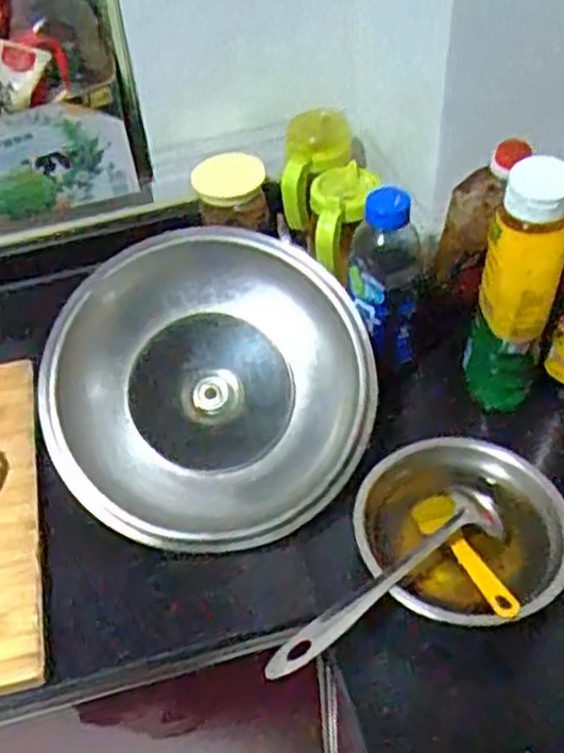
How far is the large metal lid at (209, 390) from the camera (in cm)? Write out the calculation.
Endpoints: (37, 390), (379, 390)
Physical size: about 32.0 cm
Size in the image = 379 - 37 = 342 px
Focal length: about 780 px
Depth = focal length * physical size / size in the image = 780 * 32.0 / 342 = 73.0 cm
